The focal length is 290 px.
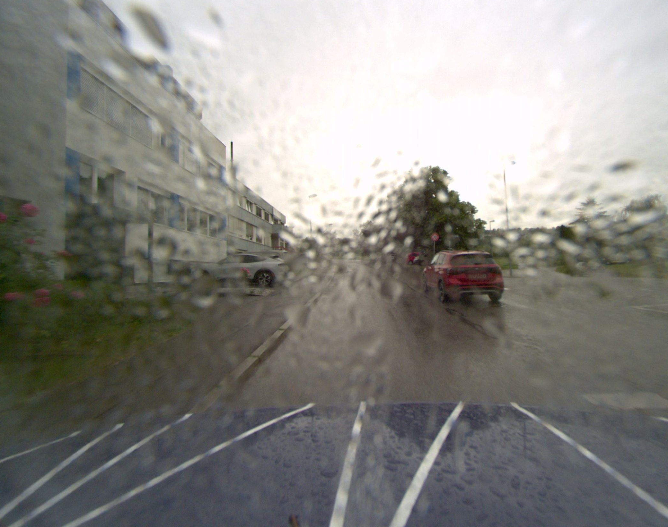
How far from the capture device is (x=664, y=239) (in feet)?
94.6

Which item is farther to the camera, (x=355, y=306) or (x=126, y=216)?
(x=126, y=216)

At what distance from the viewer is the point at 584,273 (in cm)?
2427

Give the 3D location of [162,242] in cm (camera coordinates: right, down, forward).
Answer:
(-746, -93, 1382)

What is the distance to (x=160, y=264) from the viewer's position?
13.9 meters

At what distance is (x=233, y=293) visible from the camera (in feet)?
41.1

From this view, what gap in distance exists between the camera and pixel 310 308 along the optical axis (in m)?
9.03

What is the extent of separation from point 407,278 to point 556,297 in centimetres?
996

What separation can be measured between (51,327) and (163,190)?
1093cm

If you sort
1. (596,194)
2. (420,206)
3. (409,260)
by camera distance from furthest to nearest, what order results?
1. (596,194)
2. (409,260)
3. (420,206)

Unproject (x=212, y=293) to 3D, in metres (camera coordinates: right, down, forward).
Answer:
(-4.75, 1.20, 12.39)

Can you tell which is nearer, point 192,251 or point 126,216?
point 126,216

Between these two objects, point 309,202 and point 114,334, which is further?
point 309,202

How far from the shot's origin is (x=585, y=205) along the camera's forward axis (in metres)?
55.4

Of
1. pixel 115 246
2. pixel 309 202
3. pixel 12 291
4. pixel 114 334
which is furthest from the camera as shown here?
pixel 309 202

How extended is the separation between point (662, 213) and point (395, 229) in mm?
54038

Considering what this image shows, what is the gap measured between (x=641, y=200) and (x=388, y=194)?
50.3m

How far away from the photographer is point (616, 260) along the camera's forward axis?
4497cm

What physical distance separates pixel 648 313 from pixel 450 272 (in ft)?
15.1

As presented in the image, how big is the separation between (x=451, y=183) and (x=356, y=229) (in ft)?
142

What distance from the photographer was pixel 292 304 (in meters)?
9.76

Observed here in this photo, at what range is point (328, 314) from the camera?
8.46m

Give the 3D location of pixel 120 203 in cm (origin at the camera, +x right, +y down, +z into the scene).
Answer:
(-783, -224, 1177)
